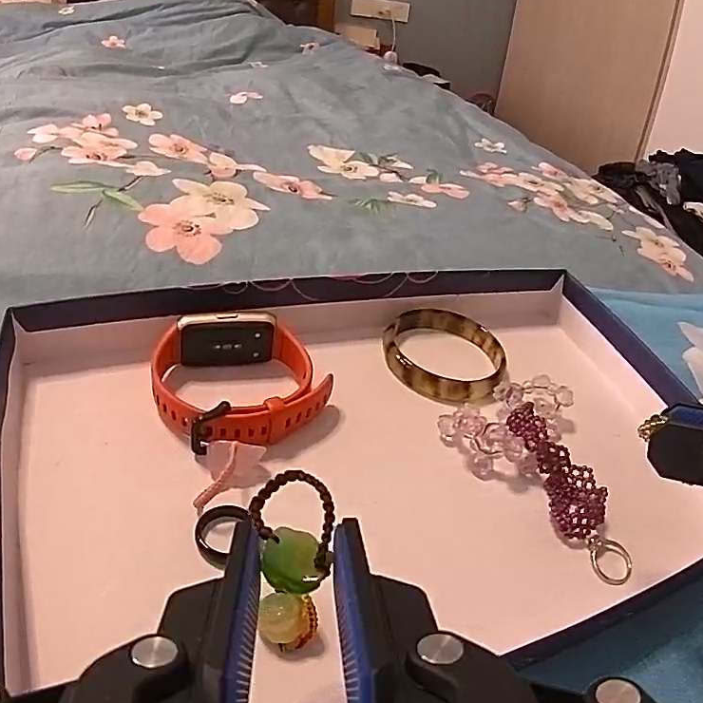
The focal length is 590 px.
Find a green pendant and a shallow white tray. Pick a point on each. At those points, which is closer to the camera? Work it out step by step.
Green pendant: pixel (288, 560), depth ≈ 12.8 cm
Shallow white tray: pixel (93, 517), depth ≈ 19.4 cm
Compare the depths: 12.8 < 19.4
Closer: green pendant
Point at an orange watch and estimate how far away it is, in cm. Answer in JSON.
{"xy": [199, 341], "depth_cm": 24.8}
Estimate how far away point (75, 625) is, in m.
0.163
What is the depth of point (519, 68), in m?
2.176
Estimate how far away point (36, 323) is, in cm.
23.8
